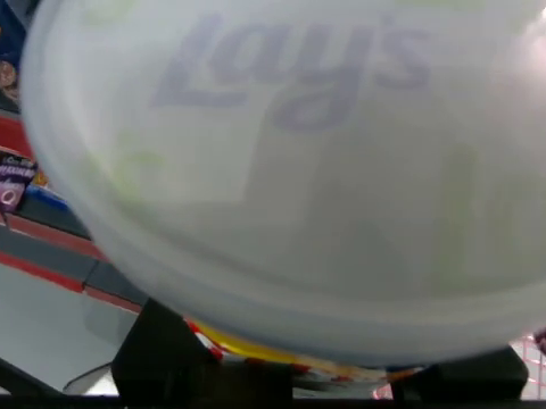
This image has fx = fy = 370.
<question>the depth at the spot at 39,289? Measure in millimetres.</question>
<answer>About 1189 mm</answer>
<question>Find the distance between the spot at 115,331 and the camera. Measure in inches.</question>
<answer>About 44.2 in</answer>
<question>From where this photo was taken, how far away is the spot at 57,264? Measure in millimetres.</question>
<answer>About 1157 mm</answer>
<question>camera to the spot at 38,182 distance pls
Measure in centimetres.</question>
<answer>About 79.1 cm</answer>
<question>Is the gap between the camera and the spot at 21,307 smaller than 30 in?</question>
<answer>Nope</answer>
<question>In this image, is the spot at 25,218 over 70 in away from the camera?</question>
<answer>Nope</answer>
